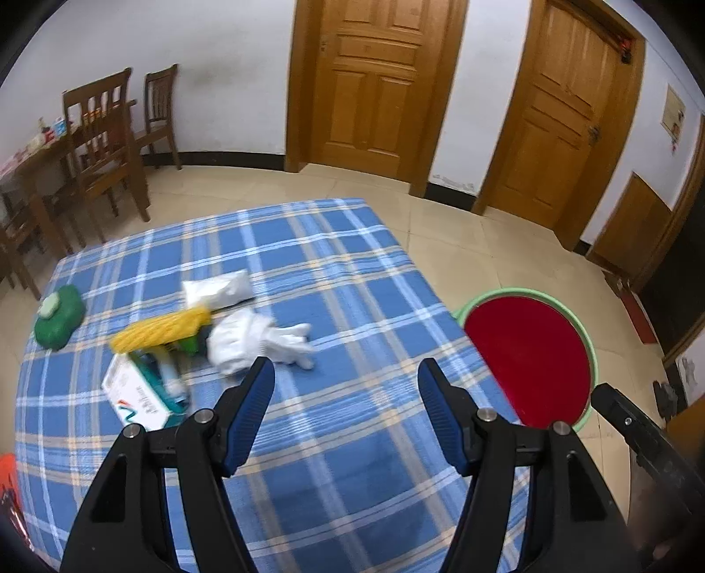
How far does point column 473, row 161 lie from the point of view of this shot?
1432 mm

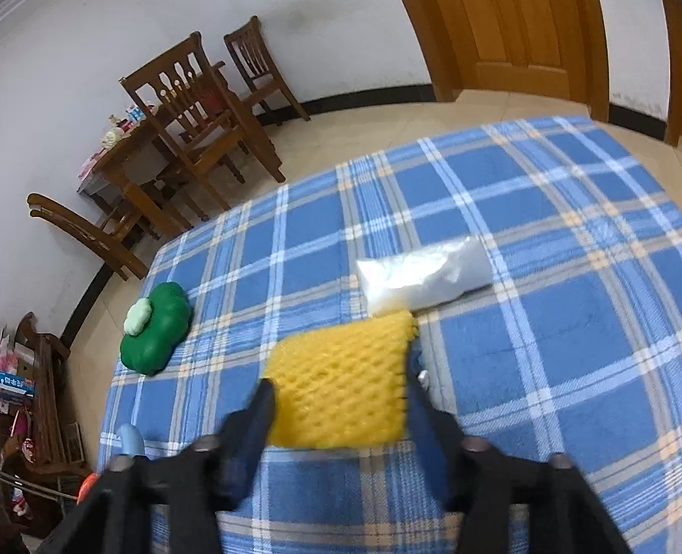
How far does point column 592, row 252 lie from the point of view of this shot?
140 mm

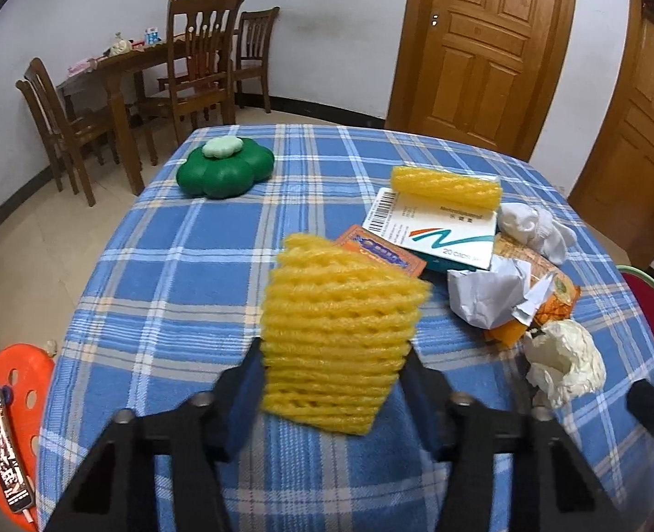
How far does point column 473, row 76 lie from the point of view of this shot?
1354 mm

